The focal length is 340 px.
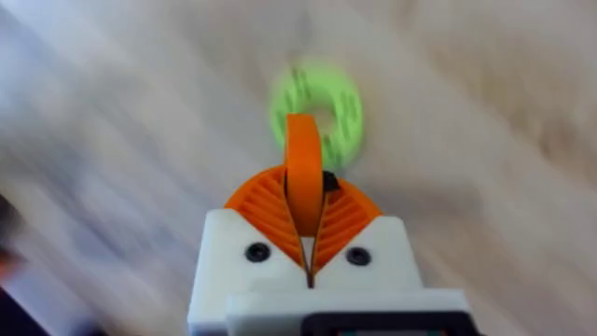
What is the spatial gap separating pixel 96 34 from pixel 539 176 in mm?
457

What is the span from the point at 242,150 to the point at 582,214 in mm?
333

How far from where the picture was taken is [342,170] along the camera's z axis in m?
0.337

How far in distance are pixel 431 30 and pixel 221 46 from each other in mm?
205

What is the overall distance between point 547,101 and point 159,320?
1.442 feet

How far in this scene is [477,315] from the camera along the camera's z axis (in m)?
0.325

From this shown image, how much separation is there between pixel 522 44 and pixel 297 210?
0.298 m

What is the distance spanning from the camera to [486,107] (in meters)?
0.331

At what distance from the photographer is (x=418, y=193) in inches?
13.14

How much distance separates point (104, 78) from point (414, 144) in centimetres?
31.7

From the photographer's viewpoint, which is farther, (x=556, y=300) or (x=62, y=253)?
(x=62, y=253)

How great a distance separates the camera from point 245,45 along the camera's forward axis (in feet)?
1.103

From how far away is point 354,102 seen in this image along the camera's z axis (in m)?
0.316

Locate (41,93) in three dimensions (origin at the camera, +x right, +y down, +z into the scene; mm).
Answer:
(-265, -71, 346)

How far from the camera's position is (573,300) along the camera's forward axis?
1.054 feet

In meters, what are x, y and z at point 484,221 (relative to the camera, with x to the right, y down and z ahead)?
(0.176, 0.057, 0.330)

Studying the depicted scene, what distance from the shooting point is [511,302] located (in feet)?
1.064

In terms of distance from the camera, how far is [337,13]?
1.088 ft

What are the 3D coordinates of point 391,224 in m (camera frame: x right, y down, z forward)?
(0.042, 0.029, 0.163)

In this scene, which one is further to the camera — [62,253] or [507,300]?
[62,253]
